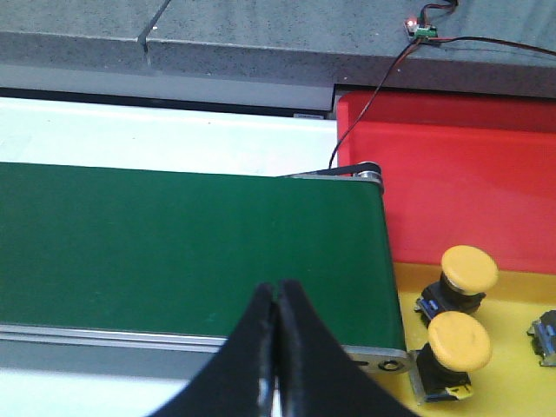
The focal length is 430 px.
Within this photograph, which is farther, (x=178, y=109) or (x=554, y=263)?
(x=178, y=109)

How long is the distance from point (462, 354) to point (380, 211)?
123 millimetres

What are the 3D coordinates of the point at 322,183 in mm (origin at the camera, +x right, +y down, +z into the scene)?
(41, -13, 364)

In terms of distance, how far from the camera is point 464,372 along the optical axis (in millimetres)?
259

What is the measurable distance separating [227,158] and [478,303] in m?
0.297

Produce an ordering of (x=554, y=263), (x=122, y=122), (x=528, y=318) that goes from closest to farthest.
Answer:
1. (x=528, y=318)
2. (x=554, y=263)
3. (x=122, y=122)

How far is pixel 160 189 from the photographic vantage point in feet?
1.171

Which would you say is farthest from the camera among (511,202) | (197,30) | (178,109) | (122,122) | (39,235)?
(178,109)

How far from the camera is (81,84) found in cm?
55.3

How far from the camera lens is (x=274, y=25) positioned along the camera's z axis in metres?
0.514

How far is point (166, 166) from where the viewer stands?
1.582 ft

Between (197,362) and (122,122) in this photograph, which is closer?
(197,362)

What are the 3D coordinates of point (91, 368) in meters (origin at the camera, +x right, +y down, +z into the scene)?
(-0.138, 0.128, 0.324)

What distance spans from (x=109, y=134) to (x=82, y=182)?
0.176 meters

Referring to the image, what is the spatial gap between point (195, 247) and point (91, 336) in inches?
3.48

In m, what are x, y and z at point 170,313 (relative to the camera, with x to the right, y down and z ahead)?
(-0.068, 0.075, 0.281)

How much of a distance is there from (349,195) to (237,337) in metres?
0.281

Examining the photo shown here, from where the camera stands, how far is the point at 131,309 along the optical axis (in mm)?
282

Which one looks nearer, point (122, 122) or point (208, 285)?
point (208, 285)

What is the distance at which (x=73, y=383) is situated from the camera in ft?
1.037

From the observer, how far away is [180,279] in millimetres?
298

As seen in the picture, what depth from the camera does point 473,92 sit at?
49.8 cm

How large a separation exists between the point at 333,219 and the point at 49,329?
210 mm
